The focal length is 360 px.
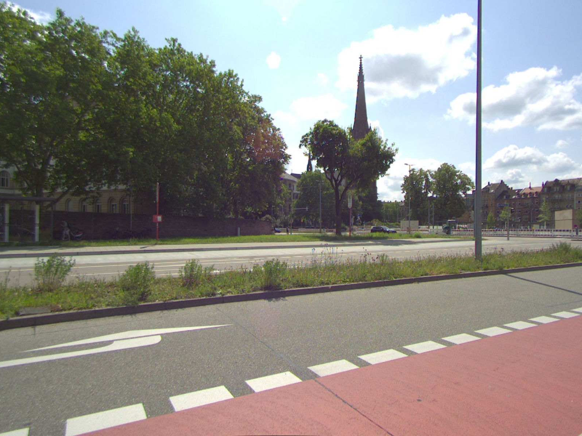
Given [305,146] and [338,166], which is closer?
[305,146]

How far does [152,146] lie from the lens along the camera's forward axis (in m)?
30.3

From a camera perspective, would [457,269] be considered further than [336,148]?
No

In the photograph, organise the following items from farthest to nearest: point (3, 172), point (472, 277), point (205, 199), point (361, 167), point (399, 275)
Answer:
point (3, 172) → point (205, 199) → point (361, 167) → point (472, 277) → point (399, 275)

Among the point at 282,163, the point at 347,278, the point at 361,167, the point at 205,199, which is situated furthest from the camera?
the point at 282,163

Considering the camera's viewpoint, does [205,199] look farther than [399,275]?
Yes

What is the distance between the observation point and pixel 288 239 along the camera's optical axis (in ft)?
83.8

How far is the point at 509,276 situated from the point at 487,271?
2.30 ft

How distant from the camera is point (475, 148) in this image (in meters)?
12.3

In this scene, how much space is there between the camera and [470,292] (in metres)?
7.50

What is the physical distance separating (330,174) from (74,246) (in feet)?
78.5

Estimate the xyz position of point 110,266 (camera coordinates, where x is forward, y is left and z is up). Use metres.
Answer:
(11.35, 5.84, -1.50)

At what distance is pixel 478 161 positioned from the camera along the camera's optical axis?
1239 centimetres

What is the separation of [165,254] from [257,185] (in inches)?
1119

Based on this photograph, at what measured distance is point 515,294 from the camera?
7444mm

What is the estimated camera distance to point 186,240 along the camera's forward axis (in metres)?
22.1

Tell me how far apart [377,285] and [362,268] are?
2.68 ft

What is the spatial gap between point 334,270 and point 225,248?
40.6ft

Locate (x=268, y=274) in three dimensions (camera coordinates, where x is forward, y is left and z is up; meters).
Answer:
(7.09, 0.46, -1.08)

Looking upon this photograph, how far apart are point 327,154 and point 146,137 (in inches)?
630

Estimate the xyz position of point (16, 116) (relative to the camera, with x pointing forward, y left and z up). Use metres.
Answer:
(20.33, 15.97, 5.69)

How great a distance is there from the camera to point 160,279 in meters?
7.38

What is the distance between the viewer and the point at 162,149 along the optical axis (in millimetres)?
34593
